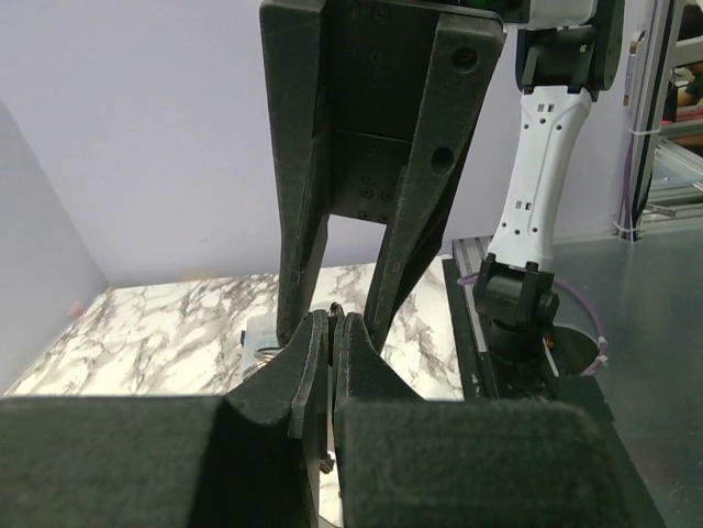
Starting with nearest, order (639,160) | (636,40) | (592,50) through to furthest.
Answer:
(592,50) → (636,40) → (639,160)

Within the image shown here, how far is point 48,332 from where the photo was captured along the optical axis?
2.575 feet

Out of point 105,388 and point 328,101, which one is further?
point 105,388

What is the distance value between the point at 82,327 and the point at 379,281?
842 mm

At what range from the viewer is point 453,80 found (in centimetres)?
13.4

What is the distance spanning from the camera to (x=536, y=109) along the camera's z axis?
0.450 metres

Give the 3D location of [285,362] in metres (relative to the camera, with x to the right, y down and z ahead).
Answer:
(-0.016, 0.022, 0.100)

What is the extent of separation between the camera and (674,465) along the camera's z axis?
0.416 m

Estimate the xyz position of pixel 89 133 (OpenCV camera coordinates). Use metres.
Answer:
(-0.476, -0.243, 0.763)

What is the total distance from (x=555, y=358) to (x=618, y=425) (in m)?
0.113

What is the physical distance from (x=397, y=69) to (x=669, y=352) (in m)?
0.563

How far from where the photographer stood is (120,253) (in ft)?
2.947

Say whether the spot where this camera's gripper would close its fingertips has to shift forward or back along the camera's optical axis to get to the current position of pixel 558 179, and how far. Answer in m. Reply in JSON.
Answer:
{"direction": "forward", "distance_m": 0.303}

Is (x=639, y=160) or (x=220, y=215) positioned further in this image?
(x=220, y=215)

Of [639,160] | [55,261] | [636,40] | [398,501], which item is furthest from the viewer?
[55,261]

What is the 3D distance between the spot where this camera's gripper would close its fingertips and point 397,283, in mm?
27

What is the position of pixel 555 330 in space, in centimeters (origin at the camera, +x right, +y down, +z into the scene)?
(28.0, 8.6, 60.0)

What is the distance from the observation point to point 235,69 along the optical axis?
69.0 cm

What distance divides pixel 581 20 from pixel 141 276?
2.931 feet

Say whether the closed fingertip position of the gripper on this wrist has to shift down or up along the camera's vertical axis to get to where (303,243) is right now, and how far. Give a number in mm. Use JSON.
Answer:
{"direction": "up", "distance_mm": 28}

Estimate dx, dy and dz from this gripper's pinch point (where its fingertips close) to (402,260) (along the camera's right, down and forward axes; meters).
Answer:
(0.024, -0.022, 0.006)

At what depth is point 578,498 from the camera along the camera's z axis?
0.030 m

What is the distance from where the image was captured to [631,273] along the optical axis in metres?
0.670

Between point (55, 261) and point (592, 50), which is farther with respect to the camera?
point (55, 261)

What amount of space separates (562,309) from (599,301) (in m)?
0.054

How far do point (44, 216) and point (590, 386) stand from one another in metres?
0.937

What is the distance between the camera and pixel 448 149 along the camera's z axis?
5.74 inches
